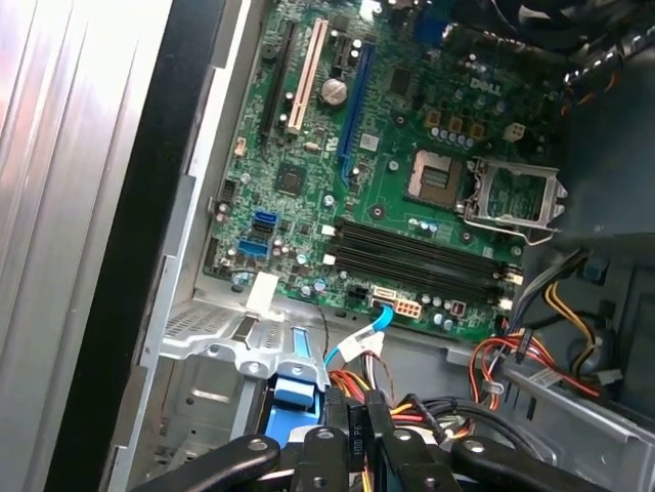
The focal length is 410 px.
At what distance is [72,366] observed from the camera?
0.314 m

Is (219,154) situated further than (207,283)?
No

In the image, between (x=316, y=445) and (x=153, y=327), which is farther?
(x=153, y=327)

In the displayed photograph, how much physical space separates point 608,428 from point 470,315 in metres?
0.130

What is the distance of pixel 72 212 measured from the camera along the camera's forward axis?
1.032 ft

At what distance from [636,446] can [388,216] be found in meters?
0.201

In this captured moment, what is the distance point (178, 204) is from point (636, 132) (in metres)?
0.276

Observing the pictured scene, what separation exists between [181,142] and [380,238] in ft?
0.616

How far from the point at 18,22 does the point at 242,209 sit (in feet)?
0.739

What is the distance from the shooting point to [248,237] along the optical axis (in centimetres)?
30.6

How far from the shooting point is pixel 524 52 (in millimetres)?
325

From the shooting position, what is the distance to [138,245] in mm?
150

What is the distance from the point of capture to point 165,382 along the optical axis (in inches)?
11.72

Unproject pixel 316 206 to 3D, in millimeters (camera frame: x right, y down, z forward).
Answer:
(-8, -34, 312)

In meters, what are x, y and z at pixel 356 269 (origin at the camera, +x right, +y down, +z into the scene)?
(0.022, 0.013, 0.309)

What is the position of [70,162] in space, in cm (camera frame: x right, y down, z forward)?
(-20.2, -7.0, 31.4)

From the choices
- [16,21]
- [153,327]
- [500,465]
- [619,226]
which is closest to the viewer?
[500,465]

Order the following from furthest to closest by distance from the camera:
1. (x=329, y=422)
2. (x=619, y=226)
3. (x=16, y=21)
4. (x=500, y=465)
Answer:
(x=16, y=21)
(x=619, y=226)
(x=329, y=422)
(x=500, y=465)

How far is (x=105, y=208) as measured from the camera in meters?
0.317

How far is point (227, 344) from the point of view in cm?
17.2

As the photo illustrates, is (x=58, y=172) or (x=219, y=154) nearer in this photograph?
(x=219, y=154)

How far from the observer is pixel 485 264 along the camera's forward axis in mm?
318

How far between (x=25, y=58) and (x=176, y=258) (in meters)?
0.277
